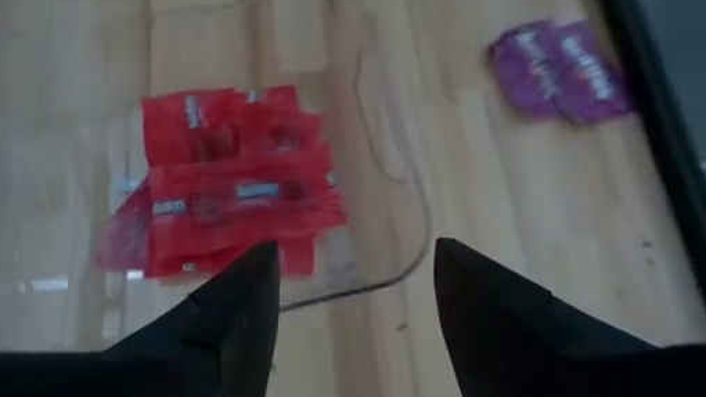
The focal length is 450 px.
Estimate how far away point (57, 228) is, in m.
0.282
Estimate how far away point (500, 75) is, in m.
0.360
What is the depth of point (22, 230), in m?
0.280
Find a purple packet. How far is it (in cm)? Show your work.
Pixel: (523, 53)
Edges: (496, 76), (559, 67)
Apparent size = sqrt((559 - 496)^2 + (76 - 67)^2) = 64 px
Physical size: about 5.2 cm
Depth = focal length * physical size / apparent size = 450 * 5.2 / 64 = 36.6 cm
